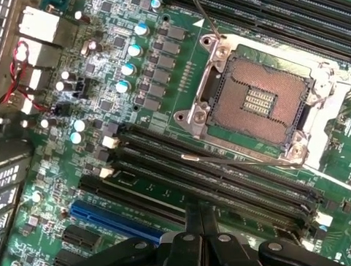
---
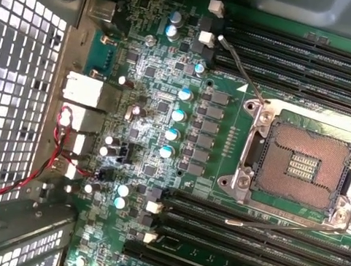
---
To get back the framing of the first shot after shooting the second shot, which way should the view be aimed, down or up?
down
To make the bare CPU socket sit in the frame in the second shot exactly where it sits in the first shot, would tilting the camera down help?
yes
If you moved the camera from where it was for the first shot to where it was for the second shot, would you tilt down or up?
up
